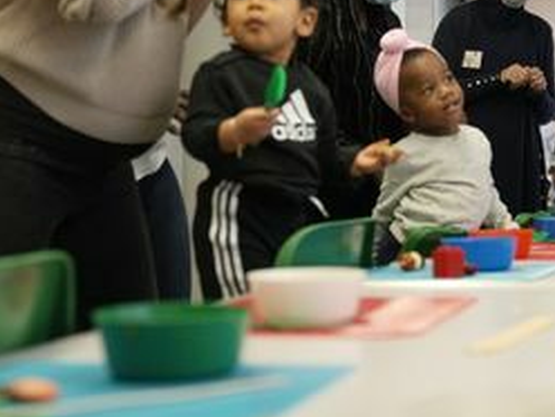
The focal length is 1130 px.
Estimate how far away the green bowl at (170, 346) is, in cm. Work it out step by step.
Endpoints: (94, 323), (246, 323)
Real size ≈ 10.6 cm
Size in pixels = 246 - 94 = 152 px
Distance from the camera = focal length · real size / size in pixels = 1130 · 10.6 / 152 = 78.8 cm
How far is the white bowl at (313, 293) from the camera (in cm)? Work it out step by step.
Endpoints: (249, 294), (362, 292)
Real size ≈ 10.0 cm
Size in pixels = √((362 - 249)² + (294 - 292)²) = 113 px
Distance from the camera = focal length · real size / size in pixels = 1130 · 10.0 / 113 = 100.0 cm
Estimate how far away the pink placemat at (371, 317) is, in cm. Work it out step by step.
Endpoints: (239, 305), (475, 299)
Real size ≈ 22.5 cm
Size in pixels = √((475 - 239)² + (305 - 299)²) = 236 px
Distance from the camera = focal length · real size / size in pixels = 1130 · 22.5 / 236 = 107.7 cm
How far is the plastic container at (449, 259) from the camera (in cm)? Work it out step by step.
Endpoints: (432, 262), (465, 262)
Real size ≈ 4.3 cm
Size in pixels = 465 - 432 = 33 px
Distance from the camera = focal length · real size / size in pixels = 1130 · 4.3 / 33 = 147.2 cm
